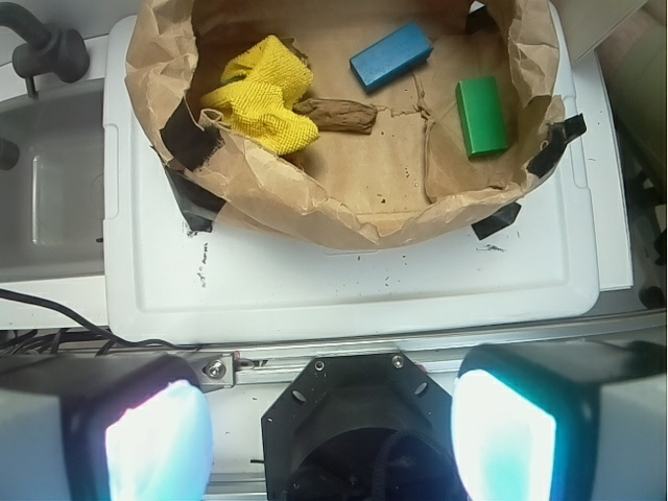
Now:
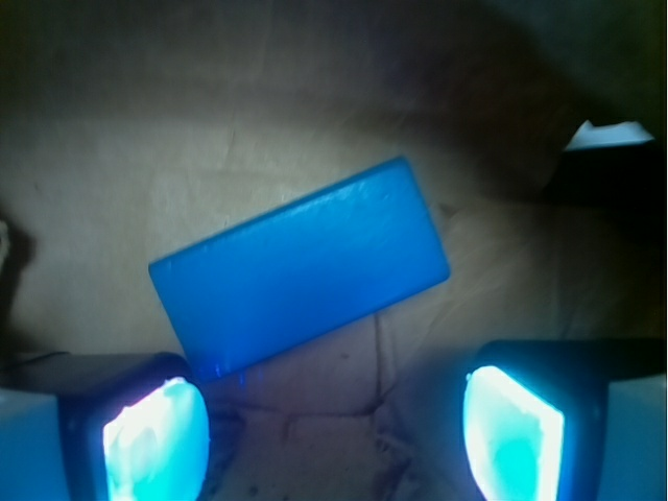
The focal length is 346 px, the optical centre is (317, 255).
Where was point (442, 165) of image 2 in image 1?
[428, 27]
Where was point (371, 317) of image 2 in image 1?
[411, 74]
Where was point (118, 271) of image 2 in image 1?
[334, 70]
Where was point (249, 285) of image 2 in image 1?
[376, 58]
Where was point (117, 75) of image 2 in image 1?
[329, 14]
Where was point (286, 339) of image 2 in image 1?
[388, 70]
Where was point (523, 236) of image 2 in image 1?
[461, 45]
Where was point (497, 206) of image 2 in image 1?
[450, 37]
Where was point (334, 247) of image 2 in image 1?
[397, 46]
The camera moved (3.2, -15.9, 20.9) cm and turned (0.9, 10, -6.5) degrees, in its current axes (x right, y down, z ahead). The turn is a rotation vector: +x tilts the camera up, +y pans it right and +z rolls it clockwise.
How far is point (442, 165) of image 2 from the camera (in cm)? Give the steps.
In image 1: (428, 27)
Lens distortion: too large to triangulate
Estimated depth: about 9.6 cm
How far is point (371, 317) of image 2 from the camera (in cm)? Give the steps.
In image 1: (411, 74)
Lens distortion: small
With the camera's turn undone = (411, 74) rotated by (-0.9, -10, 6.5) degrees = (367, 95)
Shift in y = 95 - 317 = -222 px
Pixels from centre = 95 - 255 = -160 px
Depth = (focal length * move down - pixels from centre * move ahead) / shift = (346 * (-15.9) - (-160) * 20.9) / (-222) = (-5501.4 - (-3344)) / (-222) = -2157.4 / (-222) = 9.7 cm
